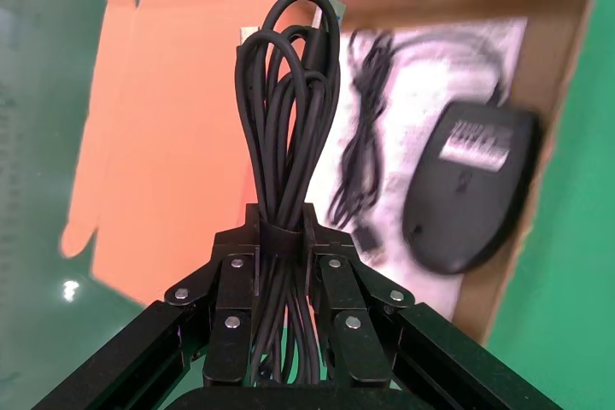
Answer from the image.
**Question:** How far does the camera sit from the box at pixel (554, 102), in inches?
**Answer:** 7.8 inches

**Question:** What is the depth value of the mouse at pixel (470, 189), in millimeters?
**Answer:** 214 millimeters

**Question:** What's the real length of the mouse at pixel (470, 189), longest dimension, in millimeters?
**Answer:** 102 millimeters

